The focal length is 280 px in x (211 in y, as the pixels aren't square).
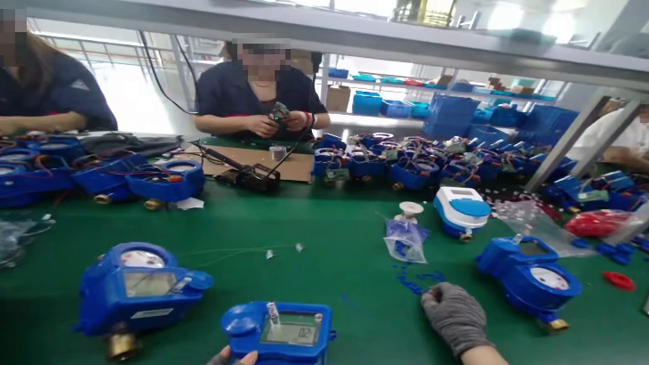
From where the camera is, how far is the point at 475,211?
571 millimetres

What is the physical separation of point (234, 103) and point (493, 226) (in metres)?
1.101

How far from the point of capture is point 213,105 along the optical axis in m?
1.184

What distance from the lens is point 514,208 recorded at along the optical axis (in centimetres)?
76.6

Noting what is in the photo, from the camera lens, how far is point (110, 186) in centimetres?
66.5

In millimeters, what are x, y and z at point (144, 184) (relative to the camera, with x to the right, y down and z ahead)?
(-385, 11, 650)

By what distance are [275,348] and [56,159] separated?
2.530 ft

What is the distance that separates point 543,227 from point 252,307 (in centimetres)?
78.8

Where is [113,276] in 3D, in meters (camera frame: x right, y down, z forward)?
(-0.249, 0.150, 0.346)

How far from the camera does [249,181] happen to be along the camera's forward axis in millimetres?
885

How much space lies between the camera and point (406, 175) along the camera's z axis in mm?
795

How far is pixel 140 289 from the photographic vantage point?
0.350 meters

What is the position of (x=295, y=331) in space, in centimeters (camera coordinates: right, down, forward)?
(-3.0, 21.2, 28.2)

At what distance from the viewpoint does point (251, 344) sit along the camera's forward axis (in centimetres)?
26.6

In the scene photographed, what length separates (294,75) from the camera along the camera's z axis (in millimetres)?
1144
